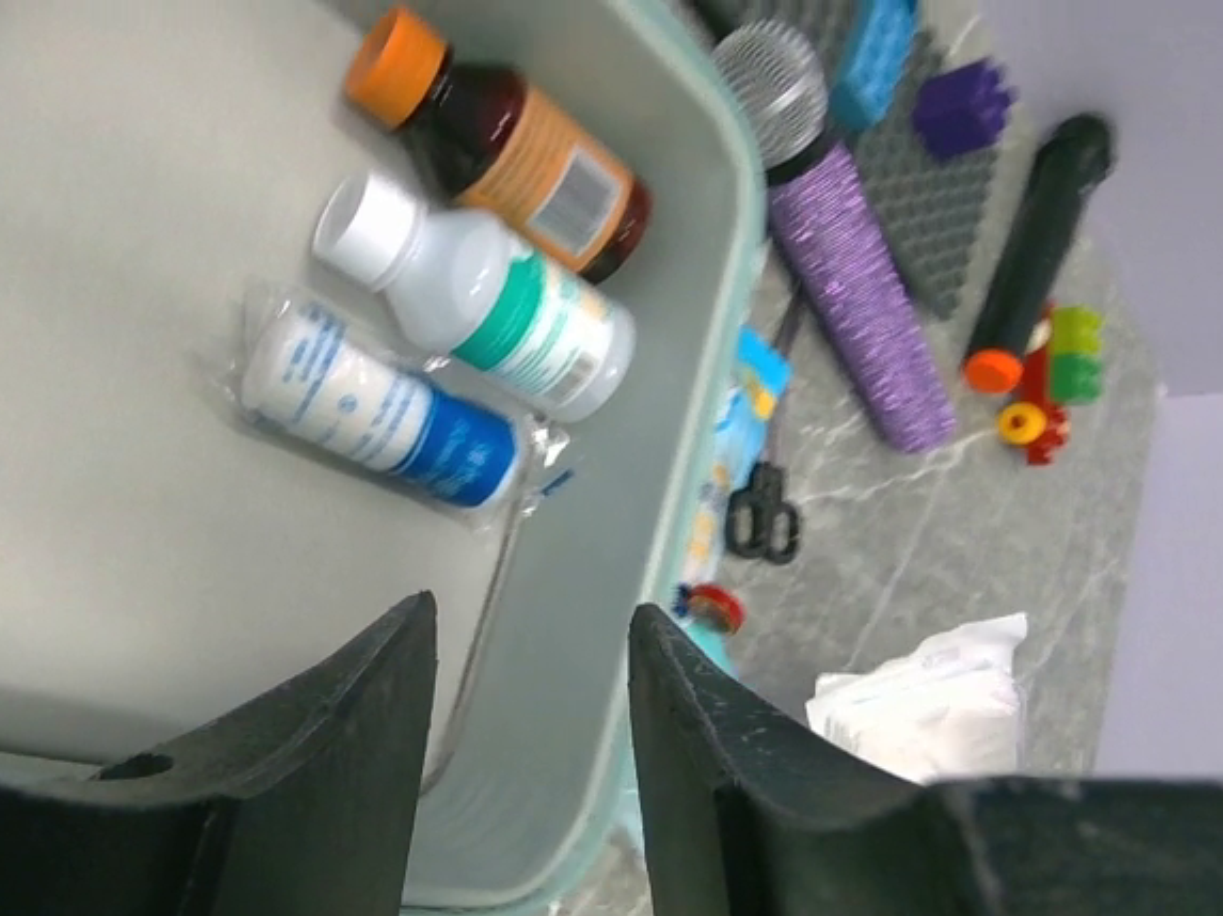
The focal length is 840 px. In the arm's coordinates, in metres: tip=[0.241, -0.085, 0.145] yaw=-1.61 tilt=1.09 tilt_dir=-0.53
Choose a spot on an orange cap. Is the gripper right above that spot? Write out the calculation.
Orange cap: pixel (400, 58)
Spot straight below the gripper: (255, 580)
Offset right in the picture: about 0.021 m
Offset up in the picture: about 0.147 m
Picture right, in the arm's axes = (cos(yaw), sin(yaw)) = (cos(-1.61), sin(-1.61)) = (-0.039, -0.999)
Picture up, in the arm's axes = (-sin(yaw), cos(yaw)) = (0.999, -0.039)
Move = offset right * picture right + offset up * picture up = 0.021 * (-0.039, -0.999) + 0.147 * (0.999, -0.039) = (0.146, -0.027) m
Goal = tip + move = (0.241, -0.085) + (0.146, -0.027) = (0.387, -0.112) m
Distance to move = sqrt(0.146^2 + (-0.027)^2) = 0.148 m
Lined up (within 0.02 m)? 0.148 >= 0.02, so no
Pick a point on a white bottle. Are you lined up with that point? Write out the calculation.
White bottle: pixel (474, 297)
Spot straight below the gripper: (255, 580)
Offset right in the picture: about 0.045 m
Offset up in the picture: about 0.083 m
Picture right, in the arm's axes = (cos(yaw), sin(yaw)) = (cos(-1.61), sin(-1.61)) = (-0.039, -0.999)
Picture up, in the arm's axes = (-sin(yaw), cos(yaw)) = (0.999, -0.039)
Move = offset right * picture right + offset up * picture up = 0.045 * (-0.039, -0.999) + 0.083 * (0.999, -0.039) = (0.081, -0.048) m
Goal = tip + move = (0.241, -0.085) + (0.081, -0.048) = (0.322, -0.133) m
Distance to move = sqrt(0.081^2 + (-0.048)^2) = 0.094 m
Lined up (within 0.02 m)? 0.094 >= 0.02, so no
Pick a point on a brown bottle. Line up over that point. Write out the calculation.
Brown bottle: pixel (494, 144)
Spot straight below the gripper: (255, 580)
Offset right in the picture: about 0.051 m
Offset up in the picture: about 0.130 m
Picture right, in the arm's axes = (cos(yaw), sin(yaw)) = (cos(-1.61), sin(-1.61)) = (-0.039, -0.999)
Picture up, in the arm's axes = (-sin(yaw), cos(yaw)) = (0.999, -0.039)
Move = offset right * picture right + offset up * picture up = 0.051 * (-0.039, -0.999) + 0.130 * (0.999, -0.039) = (0.128, -0.056) m
Goal = tip + move = (0.241, -0.085) + (0.128, -0.056) = (0.369, -0.141) m
Distance to move = sqrt(0.128^2 + (-0.056)^2) = 0.140 m
Lined up before the move (within 0.02 m)? 0.140 >= 0.02, so no
